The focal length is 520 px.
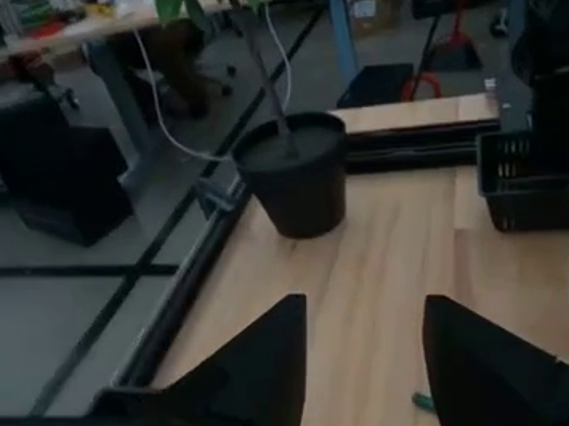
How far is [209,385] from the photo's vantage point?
6.7 centimetres

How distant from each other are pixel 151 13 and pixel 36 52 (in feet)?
2.466

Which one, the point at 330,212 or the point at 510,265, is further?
the point at 330,212

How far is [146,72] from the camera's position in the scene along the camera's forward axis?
2.974 m

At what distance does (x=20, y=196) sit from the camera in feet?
8.151

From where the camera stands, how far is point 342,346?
41.9cm

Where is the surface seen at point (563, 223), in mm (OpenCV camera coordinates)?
(253, 9, 450)

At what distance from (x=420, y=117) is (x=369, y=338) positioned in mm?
384

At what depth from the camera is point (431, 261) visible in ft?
1.550

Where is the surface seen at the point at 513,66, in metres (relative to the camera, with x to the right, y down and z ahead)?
(0.235, -0.150, 0.518)

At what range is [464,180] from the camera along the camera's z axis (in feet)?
1.853

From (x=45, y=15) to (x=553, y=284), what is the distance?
2665 millimetres

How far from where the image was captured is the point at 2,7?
2564 mm

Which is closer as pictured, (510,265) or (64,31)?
(510,265)

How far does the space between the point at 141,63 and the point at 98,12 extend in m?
0.477

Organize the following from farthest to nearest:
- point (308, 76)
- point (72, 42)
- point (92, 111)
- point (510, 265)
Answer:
1. point (92, 111)
2. point (308, 76)
3. point (72, 42)
4. point (510, 265)

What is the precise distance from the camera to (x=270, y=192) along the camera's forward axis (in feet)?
1.690

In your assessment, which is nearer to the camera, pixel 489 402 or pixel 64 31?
pixel 489 402

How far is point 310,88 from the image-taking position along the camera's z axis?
3134mm

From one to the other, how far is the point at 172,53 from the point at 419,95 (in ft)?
4.929

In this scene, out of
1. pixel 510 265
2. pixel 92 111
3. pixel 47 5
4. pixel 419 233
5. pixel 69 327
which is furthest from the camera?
pixel 92 111

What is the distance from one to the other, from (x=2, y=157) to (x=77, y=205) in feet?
1.099

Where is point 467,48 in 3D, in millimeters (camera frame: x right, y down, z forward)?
(1025, -918, 2860)
